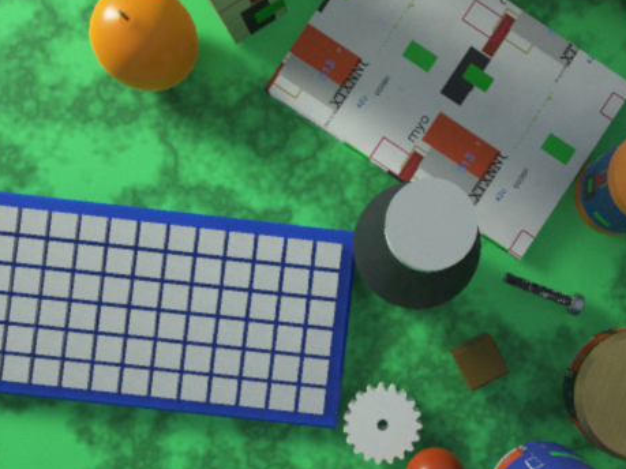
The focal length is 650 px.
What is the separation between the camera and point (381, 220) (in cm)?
27.1

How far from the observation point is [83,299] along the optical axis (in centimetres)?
44.1

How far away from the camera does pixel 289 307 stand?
1.398ft

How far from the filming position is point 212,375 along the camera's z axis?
431mm

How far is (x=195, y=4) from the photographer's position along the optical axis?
1.537 feet

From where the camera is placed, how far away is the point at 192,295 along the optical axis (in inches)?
17.07

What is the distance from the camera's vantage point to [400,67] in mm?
440

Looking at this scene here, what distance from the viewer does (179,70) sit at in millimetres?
429

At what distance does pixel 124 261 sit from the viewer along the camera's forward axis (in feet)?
1.445
